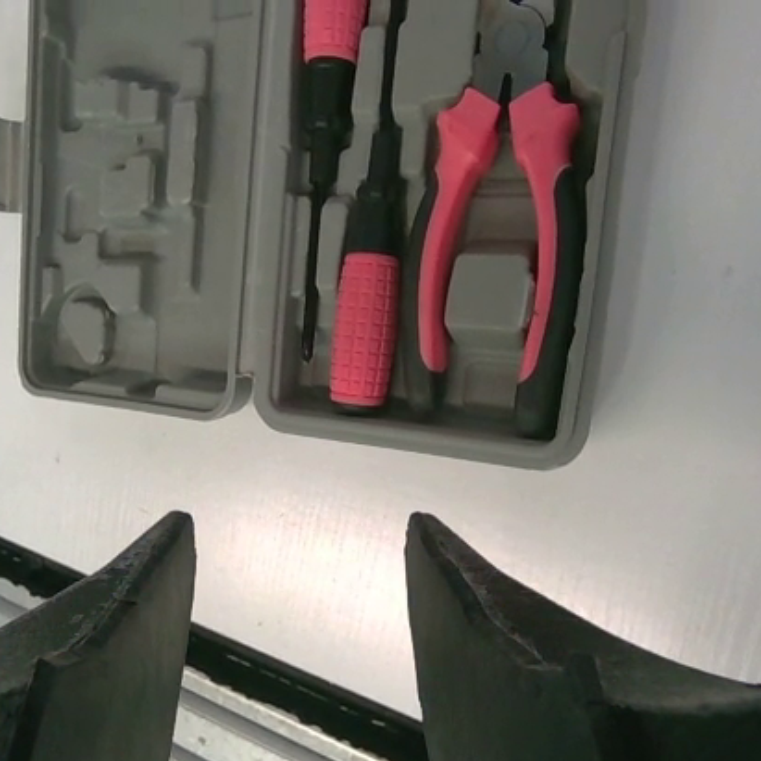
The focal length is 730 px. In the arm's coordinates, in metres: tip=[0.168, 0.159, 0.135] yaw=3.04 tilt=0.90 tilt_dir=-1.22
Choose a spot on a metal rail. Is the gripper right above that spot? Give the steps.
Metal rail: at (263, 741)
Spot straight below the gripper: (452, 463)
Error right in the image ~ -0.087 m
Error up in the image ~ -0.132 m
Image right, in the arm's axes = (cos(yaw), sin(yaw)) = (cos(3.04), sin(3.04)) = (-0.995, 0.101)
Image up, in the arm's axes = (-sin(yaw), cos(yaw)) = (-0.101, -0.995)
Move = error right * image right + error up * image up = -0.087 * (-0.995, 0.101) + (-0.132) * (-0.101, -0.995) = (0.100, 0.123) m
Goal = tip + move = (0.168, 0.159) + (0.100, 0.123) = (0.268, 0.282) m
Length of the move = sqrt(0.100**2 + 0.123**2) = 0.159 m
Lined up (within 0.02 m)? 0.159 >= 0.02, so no
